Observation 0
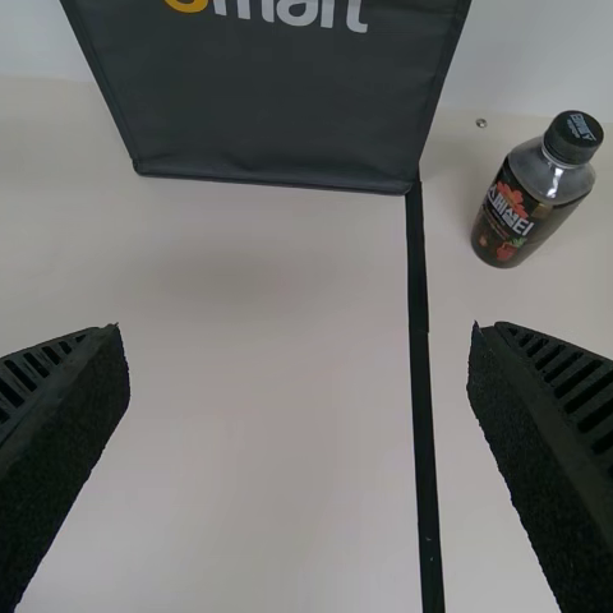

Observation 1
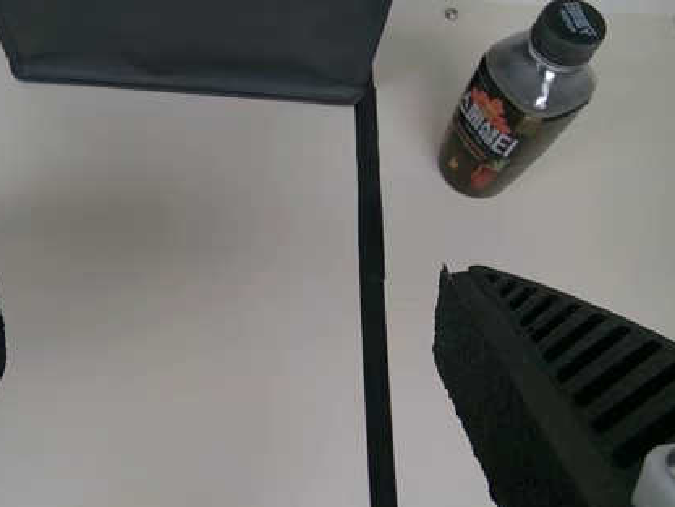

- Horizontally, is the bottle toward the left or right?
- Right.
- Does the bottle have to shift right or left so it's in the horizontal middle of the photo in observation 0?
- Left.
